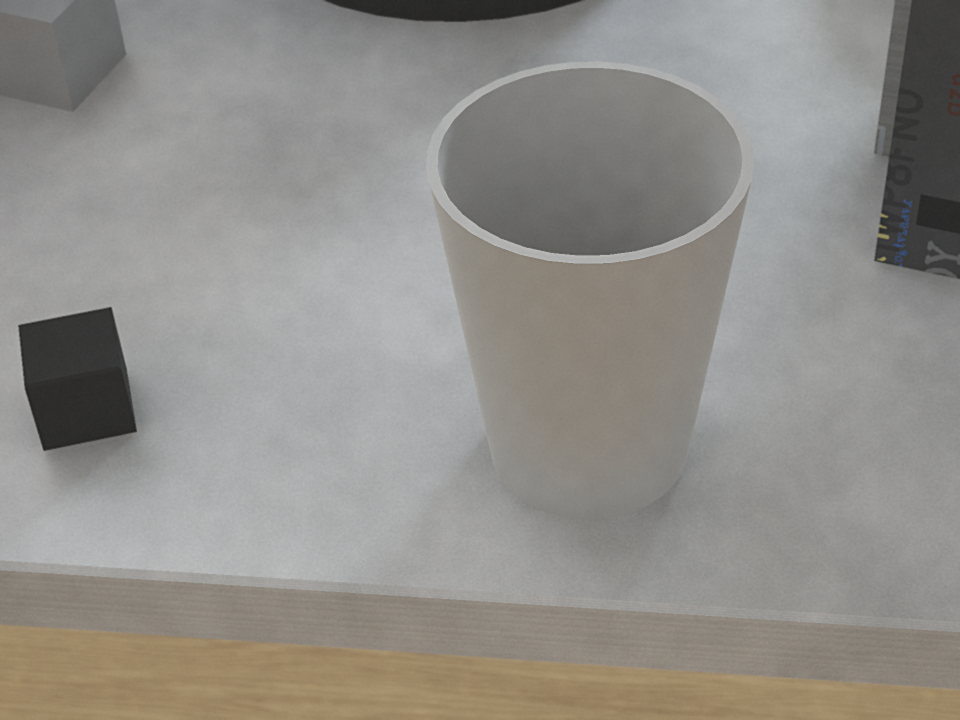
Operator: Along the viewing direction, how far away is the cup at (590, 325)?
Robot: ~46.2 centimetres
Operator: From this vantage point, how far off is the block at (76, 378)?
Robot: ~54.0 centimetres
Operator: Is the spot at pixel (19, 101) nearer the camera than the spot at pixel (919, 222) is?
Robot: nope
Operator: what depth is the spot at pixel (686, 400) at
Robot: ~50.6 centimetres
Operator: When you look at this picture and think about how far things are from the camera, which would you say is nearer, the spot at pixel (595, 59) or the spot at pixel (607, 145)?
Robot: the spot at pixel (607, 145)
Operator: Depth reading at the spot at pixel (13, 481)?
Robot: ~54.9 centimetres
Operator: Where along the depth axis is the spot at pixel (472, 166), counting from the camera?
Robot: ~50.3 centimetres
